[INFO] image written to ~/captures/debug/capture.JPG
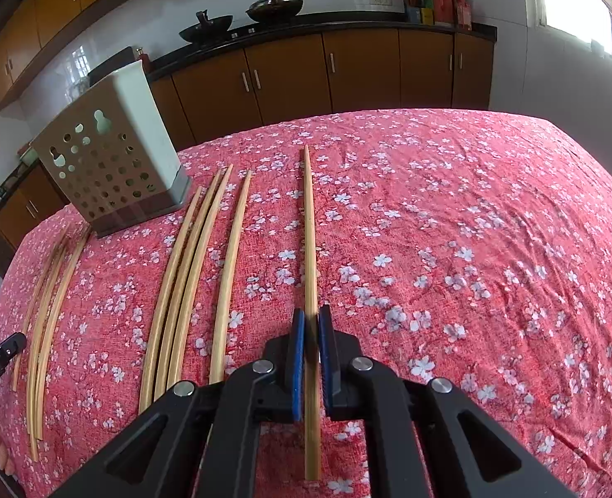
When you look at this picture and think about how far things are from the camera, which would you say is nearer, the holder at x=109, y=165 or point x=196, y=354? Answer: point x=196, y=354
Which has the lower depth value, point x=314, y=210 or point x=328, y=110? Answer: point x=314, y=210
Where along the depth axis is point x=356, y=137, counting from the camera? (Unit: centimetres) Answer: 25.8 cm
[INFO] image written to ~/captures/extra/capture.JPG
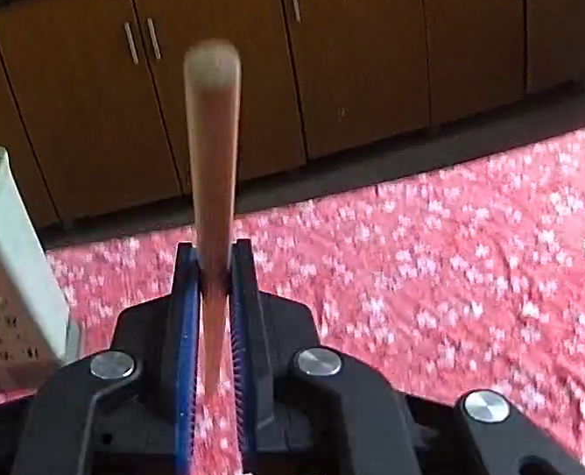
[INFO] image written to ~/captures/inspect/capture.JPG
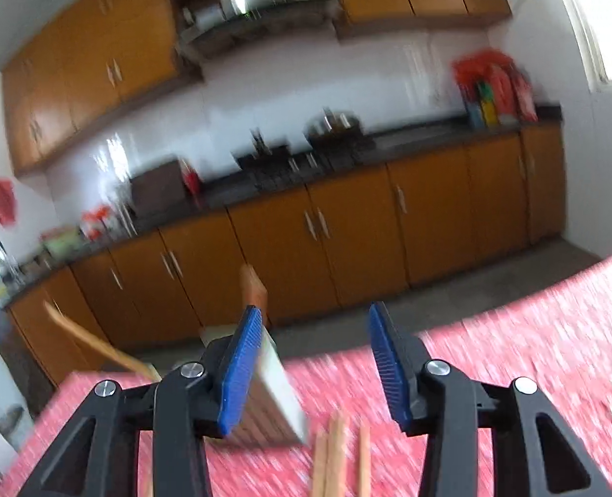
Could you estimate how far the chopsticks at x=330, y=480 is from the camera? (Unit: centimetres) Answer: 24.7 cm
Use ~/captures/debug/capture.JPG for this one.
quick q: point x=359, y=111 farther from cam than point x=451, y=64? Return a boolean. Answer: false
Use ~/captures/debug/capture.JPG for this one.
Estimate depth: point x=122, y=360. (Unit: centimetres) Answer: 12.5 cm
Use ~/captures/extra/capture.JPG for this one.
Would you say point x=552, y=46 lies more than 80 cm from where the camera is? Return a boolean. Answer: true
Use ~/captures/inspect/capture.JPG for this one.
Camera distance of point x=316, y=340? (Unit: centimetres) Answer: 145.7 cm
